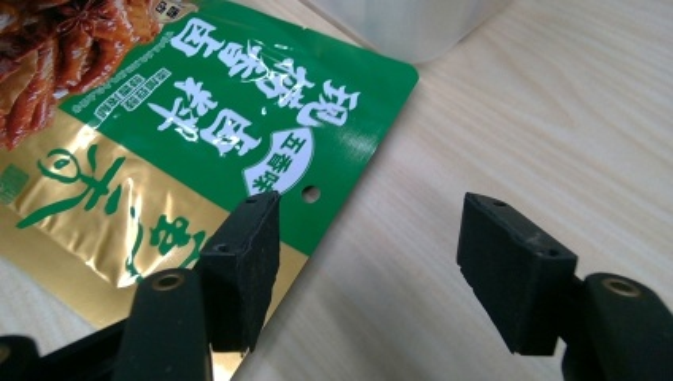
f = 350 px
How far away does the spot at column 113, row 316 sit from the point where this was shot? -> 12.7 centimeters from the camera.
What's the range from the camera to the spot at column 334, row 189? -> That's 14.5 centimeters.
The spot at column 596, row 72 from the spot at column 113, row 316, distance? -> Somewhere around 24.7 centimeters.
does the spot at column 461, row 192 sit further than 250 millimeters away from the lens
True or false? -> false
